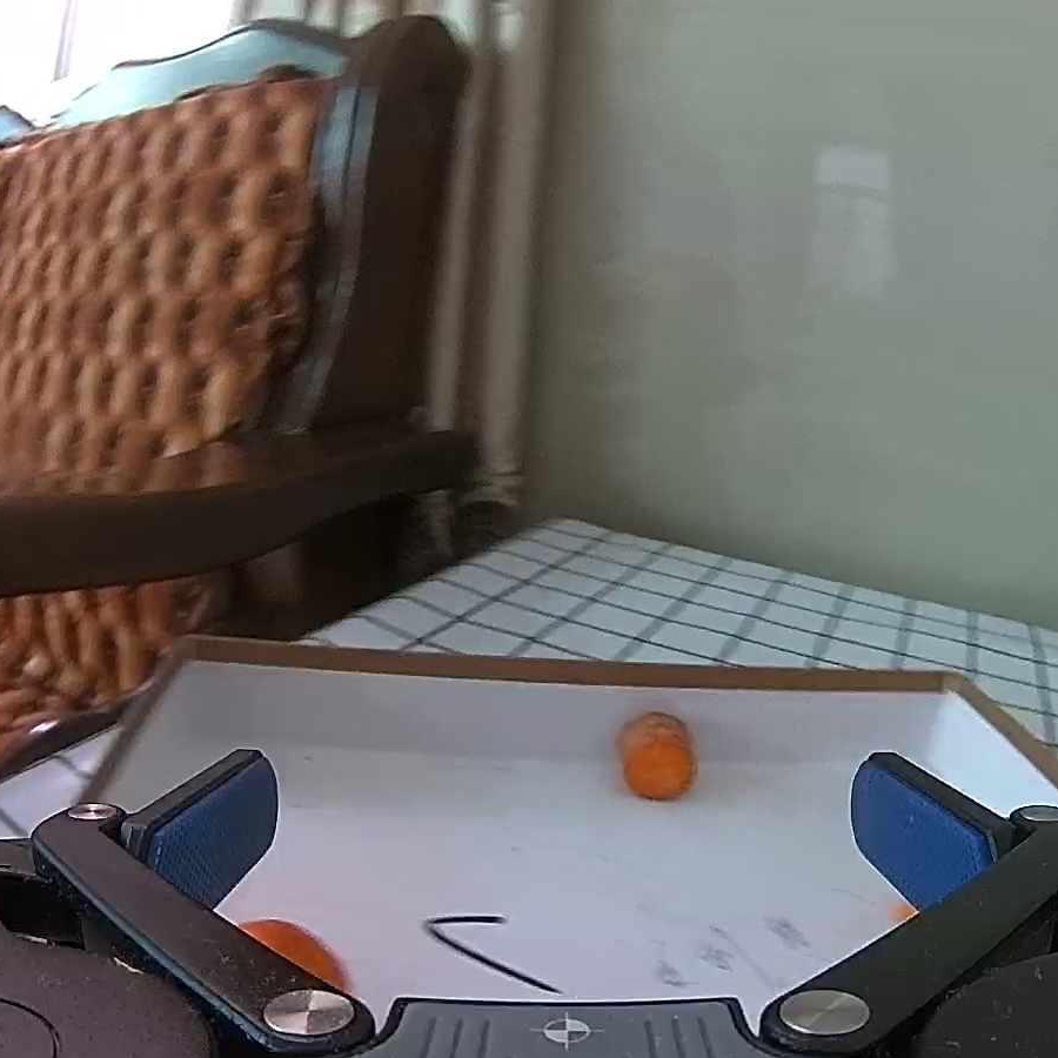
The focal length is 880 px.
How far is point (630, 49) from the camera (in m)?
0.642
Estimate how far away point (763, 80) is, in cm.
60.5
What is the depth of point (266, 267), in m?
0.588
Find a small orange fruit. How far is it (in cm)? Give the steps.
Pixel: (656, 745)
Opposite edges: (657, 712), (657, 799)
Span in the image = 799 - 712 = 87 px
Actual span: about 3.5 cm
Distance from the camera = focal length * actual span / span in the image = 880 * 3.5 / 87 = 35.4 cm
